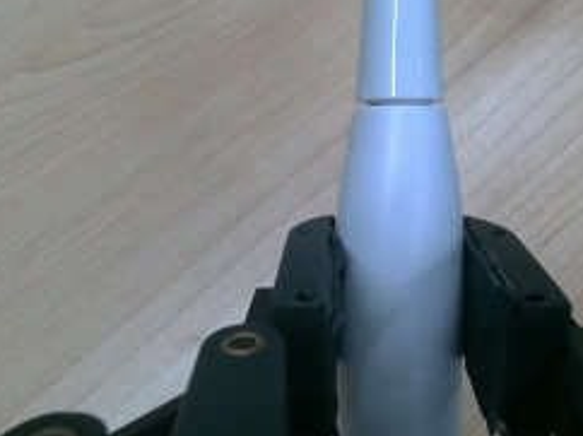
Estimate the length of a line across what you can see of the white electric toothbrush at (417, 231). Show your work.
True size ≈ 2.1 cm
Edges: (340, 231), (461, 231)
Size in pixels = 461 - 340 = 121 px
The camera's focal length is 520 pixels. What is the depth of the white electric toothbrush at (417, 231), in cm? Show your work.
Depth = focal length * true size / size in pixels = 520 * 2.1 / 121 = 9.0 cm
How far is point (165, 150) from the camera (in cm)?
19.2
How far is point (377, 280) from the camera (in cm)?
9.0
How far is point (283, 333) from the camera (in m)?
0.07
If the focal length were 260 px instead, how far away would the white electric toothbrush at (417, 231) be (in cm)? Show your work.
Depth = focal length * true size / size in pixels = 260 * 2.1 / 121 = 4.5 cm
